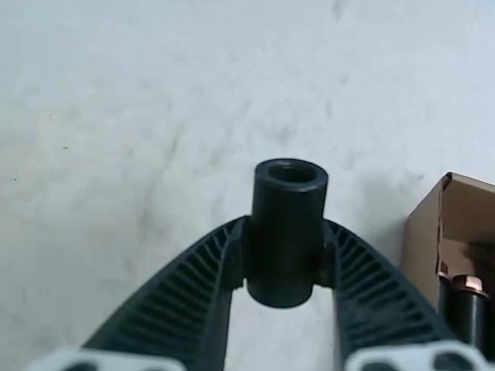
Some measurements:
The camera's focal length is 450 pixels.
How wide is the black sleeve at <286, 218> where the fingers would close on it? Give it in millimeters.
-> 24 mm.
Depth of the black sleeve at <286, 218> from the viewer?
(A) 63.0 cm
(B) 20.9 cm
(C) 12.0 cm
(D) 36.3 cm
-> (C) 12.0 cm
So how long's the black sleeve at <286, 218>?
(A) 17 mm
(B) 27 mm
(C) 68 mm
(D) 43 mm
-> (D) 43 mm
